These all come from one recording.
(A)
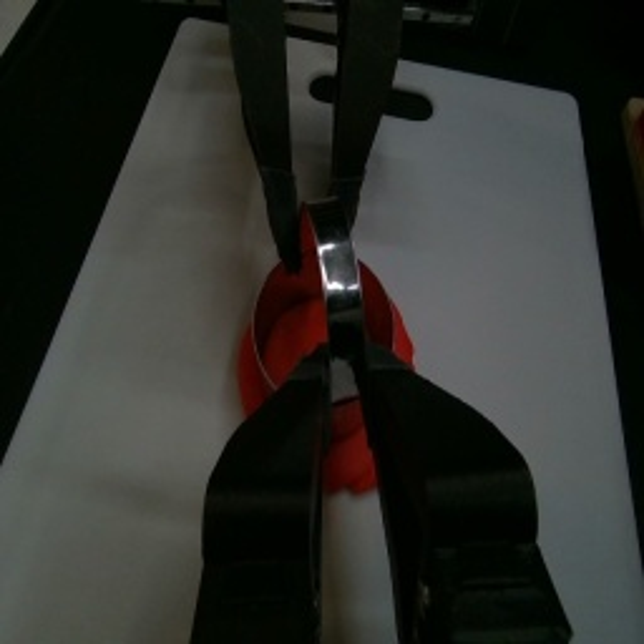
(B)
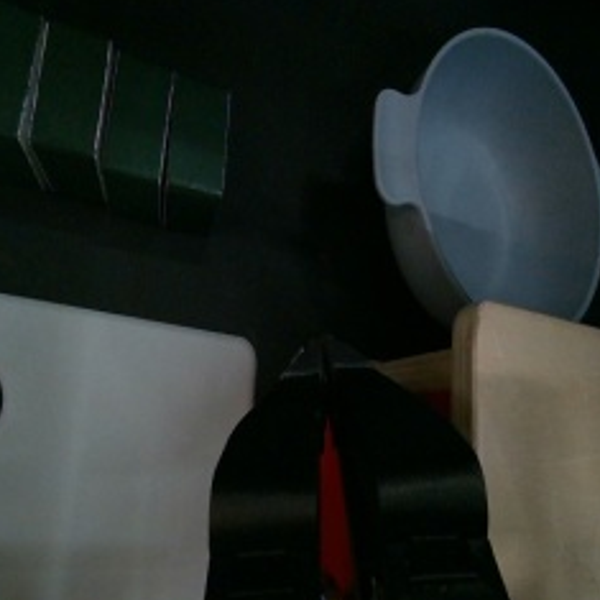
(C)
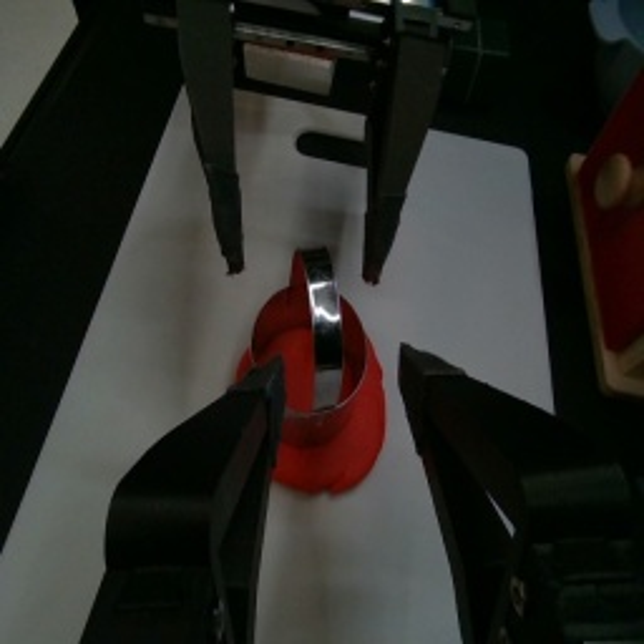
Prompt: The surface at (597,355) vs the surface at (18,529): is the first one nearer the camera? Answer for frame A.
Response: no

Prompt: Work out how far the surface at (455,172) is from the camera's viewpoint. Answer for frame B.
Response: ~24.3 centimetres

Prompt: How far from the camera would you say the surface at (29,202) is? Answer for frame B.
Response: ~17.5 centimetres

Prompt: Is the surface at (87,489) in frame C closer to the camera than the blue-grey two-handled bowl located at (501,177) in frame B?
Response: yes

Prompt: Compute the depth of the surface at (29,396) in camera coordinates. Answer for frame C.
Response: ~21.2 centimetres

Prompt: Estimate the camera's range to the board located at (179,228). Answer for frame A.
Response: ~21.6 centimetres

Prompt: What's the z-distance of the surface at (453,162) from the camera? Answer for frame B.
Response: ~24.3 centimetres

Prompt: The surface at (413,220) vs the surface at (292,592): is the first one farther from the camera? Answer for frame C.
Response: yes

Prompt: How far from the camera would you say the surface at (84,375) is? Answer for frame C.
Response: ~21.9 centimetres

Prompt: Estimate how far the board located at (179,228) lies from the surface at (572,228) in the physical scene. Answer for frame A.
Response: ~22.6 centimetres

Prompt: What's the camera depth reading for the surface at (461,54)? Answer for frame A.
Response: ~28.7 centimetres

